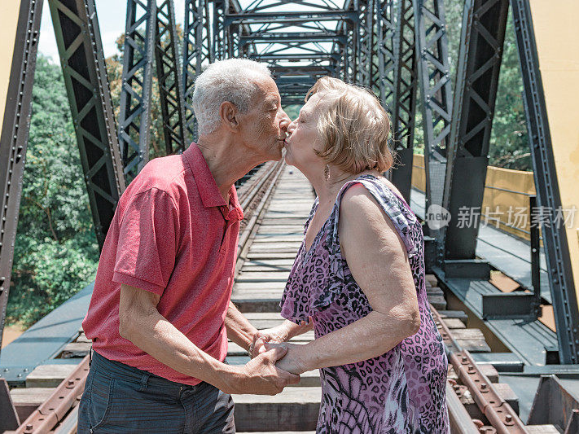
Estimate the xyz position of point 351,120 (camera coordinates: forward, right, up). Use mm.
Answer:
(1629, 190, 296)

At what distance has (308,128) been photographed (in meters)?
1.72

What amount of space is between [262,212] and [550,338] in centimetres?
776

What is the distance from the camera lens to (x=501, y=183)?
14.9 m

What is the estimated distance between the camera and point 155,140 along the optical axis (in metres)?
27.2

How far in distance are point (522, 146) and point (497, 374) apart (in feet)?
89.5

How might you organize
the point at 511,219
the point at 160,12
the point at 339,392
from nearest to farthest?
the point at 339,392, the point at 160,12, the point at 511,219

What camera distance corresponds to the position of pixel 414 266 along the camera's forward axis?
1624 mm

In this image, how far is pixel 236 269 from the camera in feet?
22.2

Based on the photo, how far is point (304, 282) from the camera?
1707mm

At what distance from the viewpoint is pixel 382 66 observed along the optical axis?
1187cm

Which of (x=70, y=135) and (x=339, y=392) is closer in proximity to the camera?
(x=339, y=392)

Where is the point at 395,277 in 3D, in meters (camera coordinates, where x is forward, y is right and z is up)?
(1.48, 0.30, -0.17)

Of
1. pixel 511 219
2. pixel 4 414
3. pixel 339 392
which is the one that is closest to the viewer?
pixel 339 392

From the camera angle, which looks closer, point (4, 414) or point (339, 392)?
point (339, 392)

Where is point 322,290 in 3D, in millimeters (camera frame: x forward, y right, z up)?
(1620, 102, -225)

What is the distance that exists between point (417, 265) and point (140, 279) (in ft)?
2.75

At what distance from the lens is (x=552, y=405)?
328cm

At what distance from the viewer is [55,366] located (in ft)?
12.8

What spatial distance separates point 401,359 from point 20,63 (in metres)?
3.53

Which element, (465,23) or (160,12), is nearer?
(465,23)

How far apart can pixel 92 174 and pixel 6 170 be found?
1.77 m

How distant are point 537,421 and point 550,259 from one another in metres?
1.40
